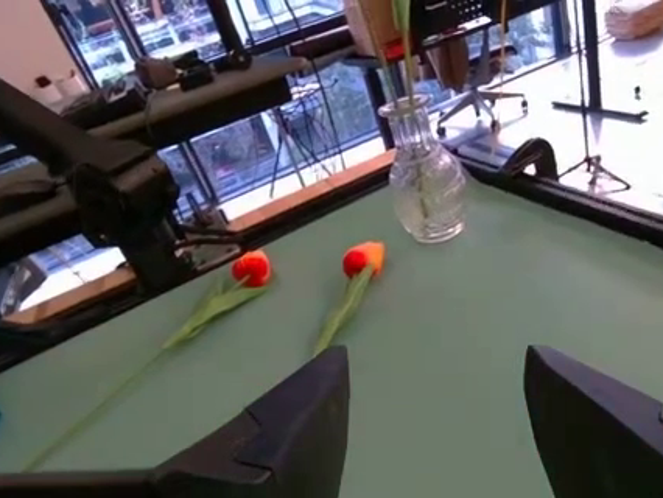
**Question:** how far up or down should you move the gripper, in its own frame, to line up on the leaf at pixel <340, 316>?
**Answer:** 4.7 inches down

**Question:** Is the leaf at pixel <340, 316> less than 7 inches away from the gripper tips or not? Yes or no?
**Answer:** No

